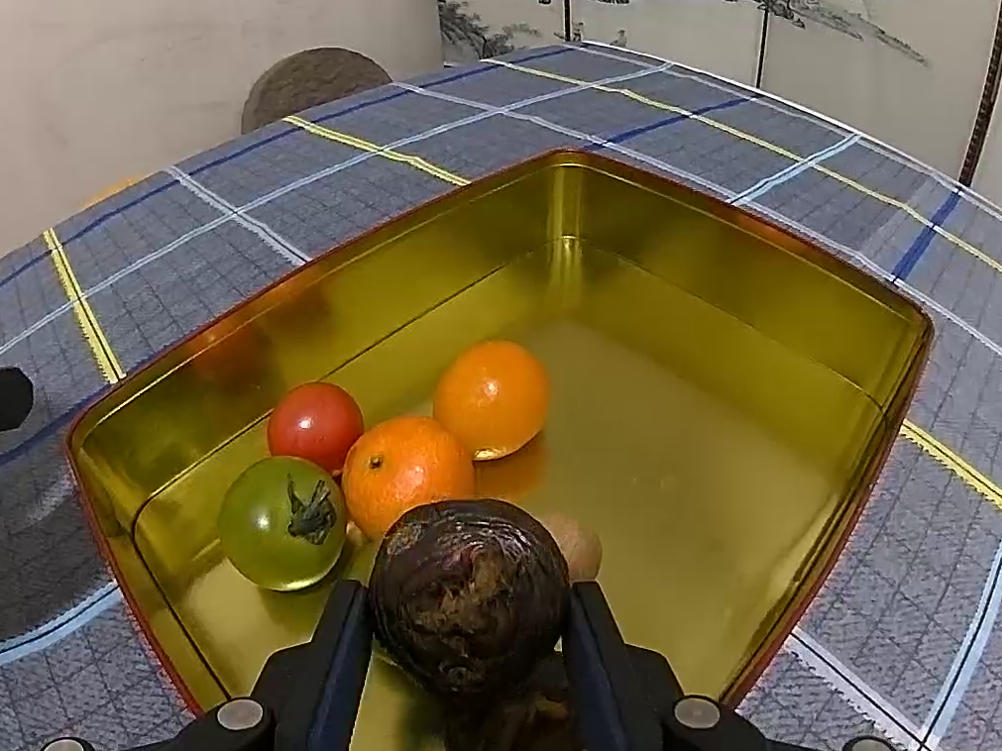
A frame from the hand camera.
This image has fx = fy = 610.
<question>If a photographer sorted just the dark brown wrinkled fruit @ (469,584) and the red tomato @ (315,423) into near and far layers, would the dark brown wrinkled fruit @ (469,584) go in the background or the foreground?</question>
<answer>the foreground</answer>
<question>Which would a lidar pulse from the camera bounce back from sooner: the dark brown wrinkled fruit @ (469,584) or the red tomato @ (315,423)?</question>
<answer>the dark brown wrinkled fruit</answer>
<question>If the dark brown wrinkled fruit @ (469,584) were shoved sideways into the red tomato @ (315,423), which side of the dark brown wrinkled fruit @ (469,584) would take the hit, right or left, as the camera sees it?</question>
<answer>left</answer>
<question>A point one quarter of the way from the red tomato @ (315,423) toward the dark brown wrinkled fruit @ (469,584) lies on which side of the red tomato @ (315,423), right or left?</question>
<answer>right</answer>
